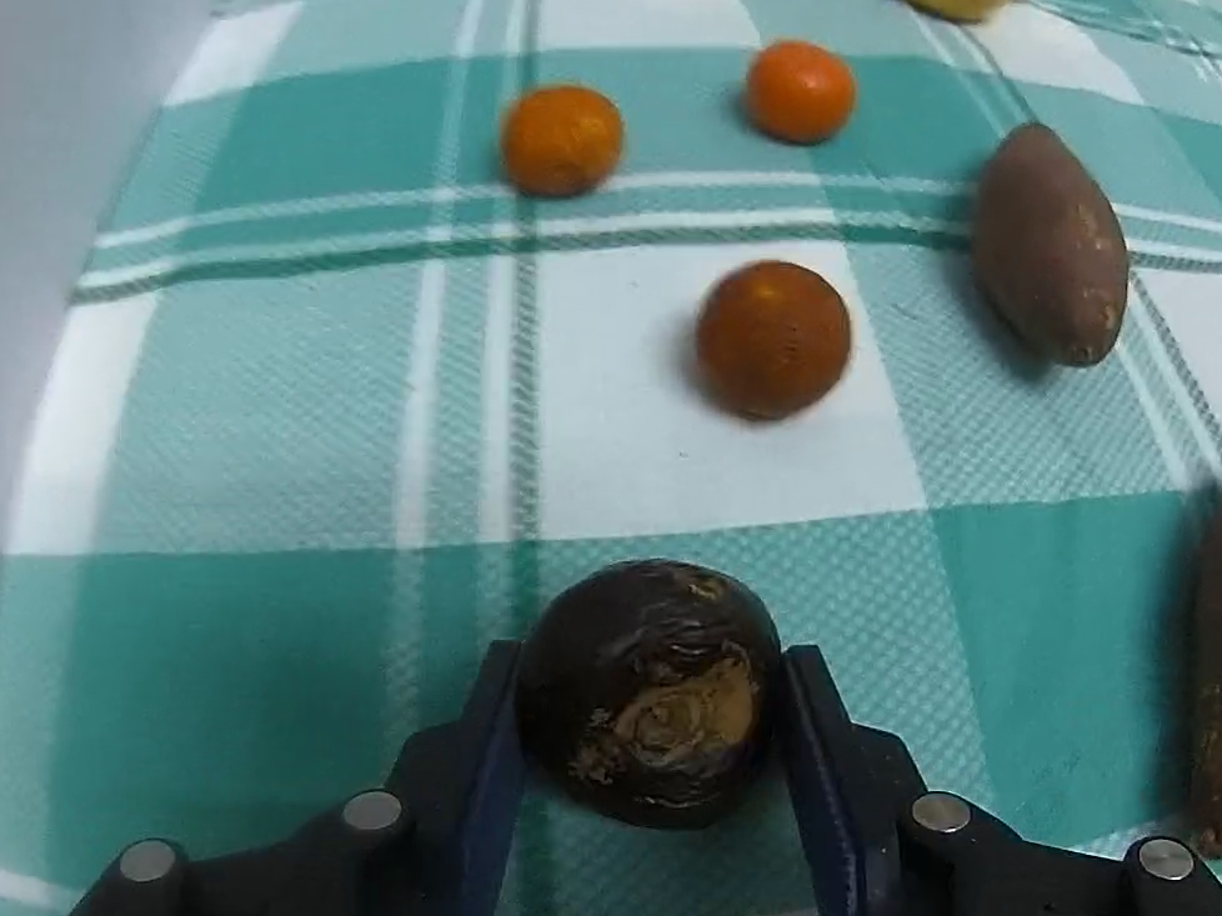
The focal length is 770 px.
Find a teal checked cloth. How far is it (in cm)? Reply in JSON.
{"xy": [357, 399], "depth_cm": 15.6}
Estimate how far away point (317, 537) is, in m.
0.140
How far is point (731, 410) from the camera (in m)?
0.158
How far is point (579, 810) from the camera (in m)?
0.117
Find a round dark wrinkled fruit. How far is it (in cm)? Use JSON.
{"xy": [649, 664], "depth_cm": 10.3}
